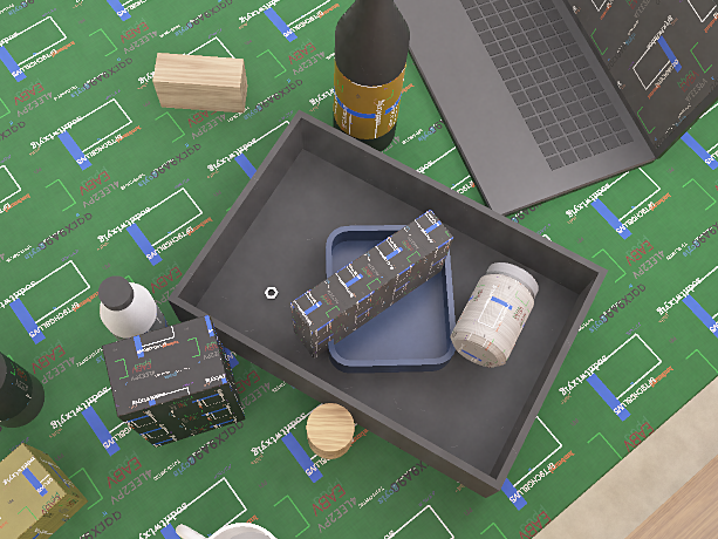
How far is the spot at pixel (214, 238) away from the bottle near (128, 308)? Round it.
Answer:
14 centimetres
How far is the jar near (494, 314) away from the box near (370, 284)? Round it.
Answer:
13 centimetres
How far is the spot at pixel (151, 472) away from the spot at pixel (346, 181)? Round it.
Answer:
39 centimetres
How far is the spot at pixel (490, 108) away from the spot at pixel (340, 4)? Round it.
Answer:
24 centimetres
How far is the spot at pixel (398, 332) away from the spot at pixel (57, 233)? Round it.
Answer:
40 centimetres
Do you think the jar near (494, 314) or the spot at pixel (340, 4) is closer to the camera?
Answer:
the jar near (494, 314)
